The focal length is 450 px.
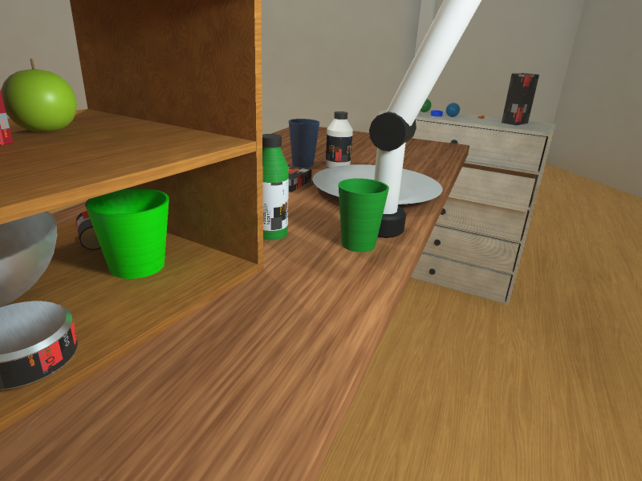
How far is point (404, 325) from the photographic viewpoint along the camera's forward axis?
176.4 cm

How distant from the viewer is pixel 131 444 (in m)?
0.332

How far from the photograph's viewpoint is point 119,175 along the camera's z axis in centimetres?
37.2

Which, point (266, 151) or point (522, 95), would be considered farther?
point (522, 95)

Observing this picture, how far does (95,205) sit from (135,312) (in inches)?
5.74

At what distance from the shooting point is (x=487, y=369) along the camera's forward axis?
1.550m

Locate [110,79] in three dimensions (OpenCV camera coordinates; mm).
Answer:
(-280, -214, 599)

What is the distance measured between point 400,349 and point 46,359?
1.390m

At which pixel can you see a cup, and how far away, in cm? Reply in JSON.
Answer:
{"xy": [361, 212], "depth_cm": 61.0}

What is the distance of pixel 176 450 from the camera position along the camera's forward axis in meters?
0.329

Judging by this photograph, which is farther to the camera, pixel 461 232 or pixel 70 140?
pixel 461 232

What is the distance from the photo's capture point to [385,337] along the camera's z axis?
66.28 inches

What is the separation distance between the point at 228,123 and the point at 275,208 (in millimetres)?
161

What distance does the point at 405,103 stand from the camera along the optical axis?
24.12 inches

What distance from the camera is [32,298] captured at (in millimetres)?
479

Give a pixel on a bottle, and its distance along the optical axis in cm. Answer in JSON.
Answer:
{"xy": [274, 188], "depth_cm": 63.4}

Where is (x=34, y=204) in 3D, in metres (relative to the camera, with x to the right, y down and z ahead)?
(-0.200, -0.025, 0.316)

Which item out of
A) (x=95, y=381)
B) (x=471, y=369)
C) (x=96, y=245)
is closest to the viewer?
(x=95, y=381)

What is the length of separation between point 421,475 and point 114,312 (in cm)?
99.6
